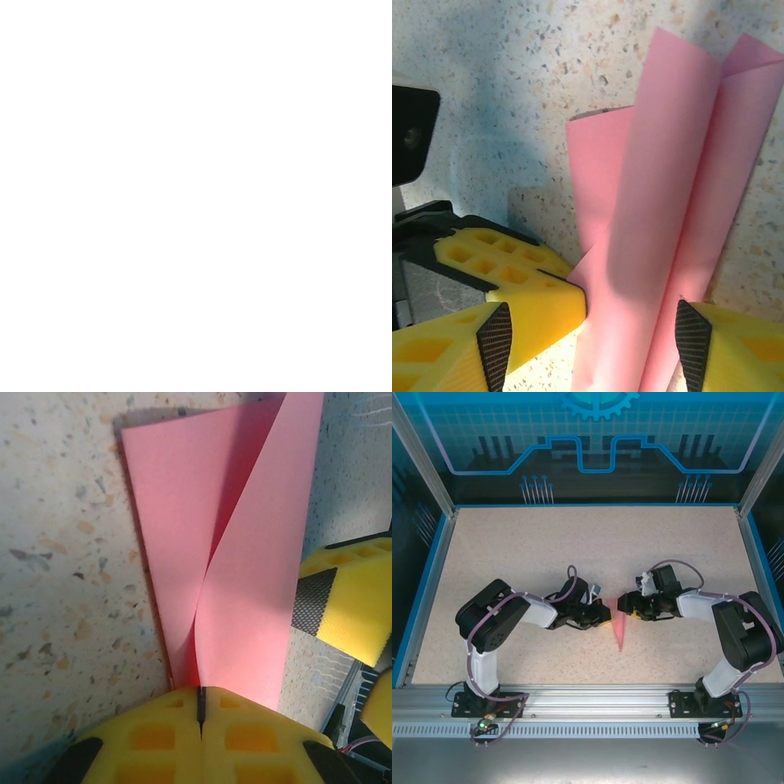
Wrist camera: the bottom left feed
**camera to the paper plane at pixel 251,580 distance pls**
10.5 cm from the camera.

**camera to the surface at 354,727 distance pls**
64.1 cm from the camera.

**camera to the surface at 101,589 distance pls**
6.3 cm from the camera.

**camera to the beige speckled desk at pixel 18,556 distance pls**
4.8 cm from the camera.

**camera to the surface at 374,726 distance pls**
7.2 cm from the camera.

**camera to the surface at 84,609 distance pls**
6.1 cm from the camera.

